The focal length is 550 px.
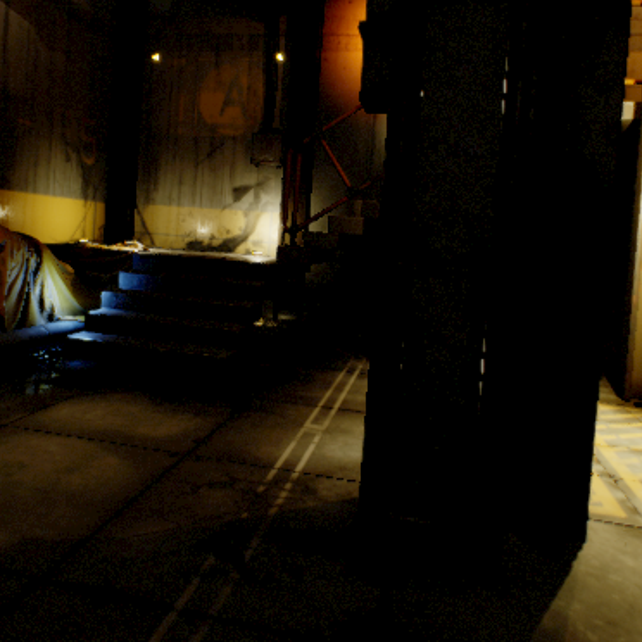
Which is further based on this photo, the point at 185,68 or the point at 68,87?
the point at 185,68

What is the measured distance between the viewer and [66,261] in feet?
26.5

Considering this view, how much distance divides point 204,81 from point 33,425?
747 centimetres

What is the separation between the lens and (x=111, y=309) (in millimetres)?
7128

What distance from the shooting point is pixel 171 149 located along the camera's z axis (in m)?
10.0

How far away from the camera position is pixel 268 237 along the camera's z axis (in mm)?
9890

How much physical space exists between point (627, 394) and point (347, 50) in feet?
22.5

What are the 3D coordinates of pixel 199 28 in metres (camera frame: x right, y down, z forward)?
(-2.28, -5.45, 9.60)

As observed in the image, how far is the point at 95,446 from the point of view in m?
4.09

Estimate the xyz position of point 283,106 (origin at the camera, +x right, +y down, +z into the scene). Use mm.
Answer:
(-686, -3900, 9497)

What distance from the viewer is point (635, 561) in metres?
3.15

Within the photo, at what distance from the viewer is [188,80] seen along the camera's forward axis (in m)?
9.78

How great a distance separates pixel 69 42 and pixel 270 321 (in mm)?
5736

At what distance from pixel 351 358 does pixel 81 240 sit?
5.24 meters

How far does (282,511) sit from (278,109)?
790 centimetres

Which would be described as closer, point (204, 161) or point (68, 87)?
point (68, 87)

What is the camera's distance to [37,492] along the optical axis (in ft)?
11.1

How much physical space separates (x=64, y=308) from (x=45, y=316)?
0.33m

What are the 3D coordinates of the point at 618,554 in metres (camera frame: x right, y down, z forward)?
(1.61, 1.24, 3.20)

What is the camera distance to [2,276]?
6261mm
